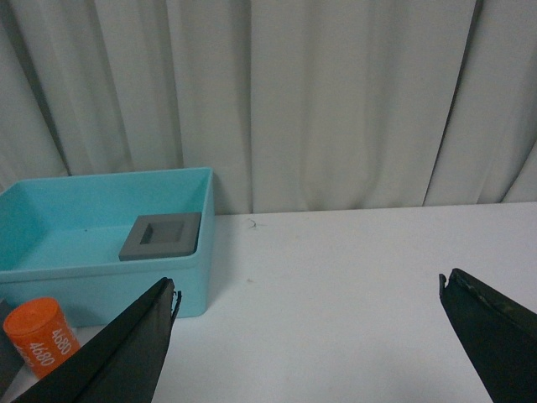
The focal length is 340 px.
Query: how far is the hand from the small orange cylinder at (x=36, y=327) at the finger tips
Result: ~12.8 in
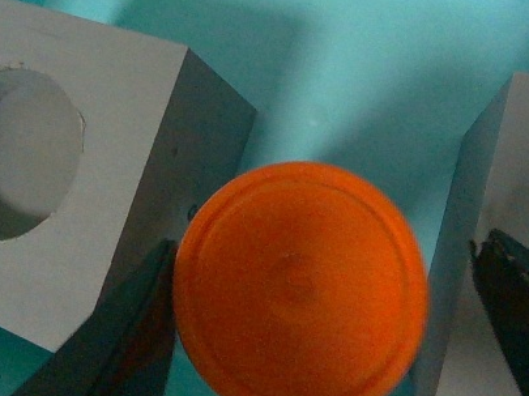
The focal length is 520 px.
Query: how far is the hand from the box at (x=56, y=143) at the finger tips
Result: ~3.8 in
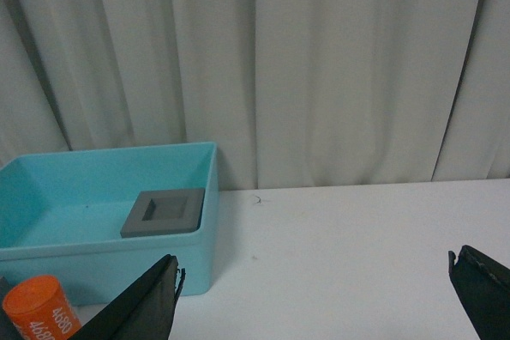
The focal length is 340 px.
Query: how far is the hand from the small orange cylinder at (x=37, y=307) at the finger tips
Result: ~12.7 in
